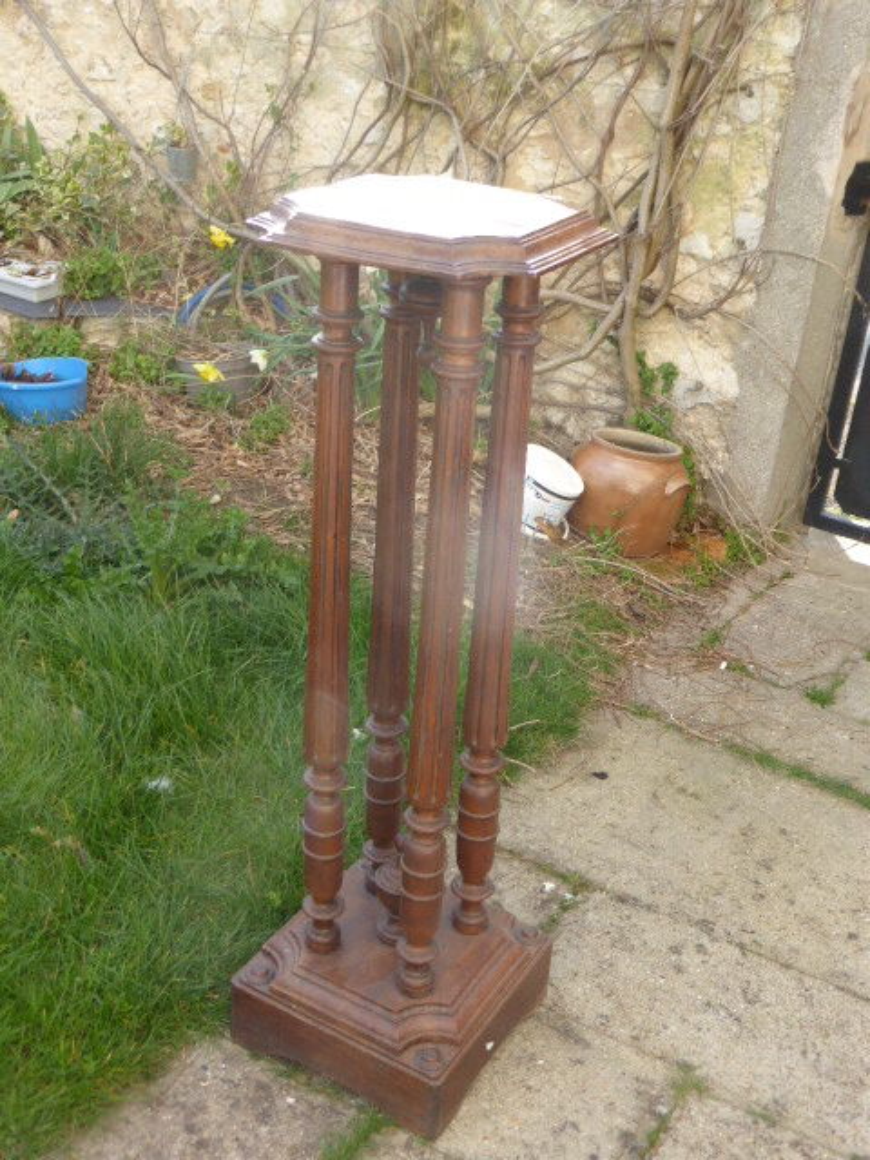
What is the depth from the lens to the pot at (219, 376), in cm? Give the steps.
Edges: (182, 385), (262, 373)
Actual span across the view: about 24.1 cm
Apparent span = sqrt((262 - 182)^2 + (385 - 373)^2) = 81 px
Focal length: about 1440 px
Depth = focal length * actual span / apparent span = 1440 * 24.1 / 81 = 428.4 cm
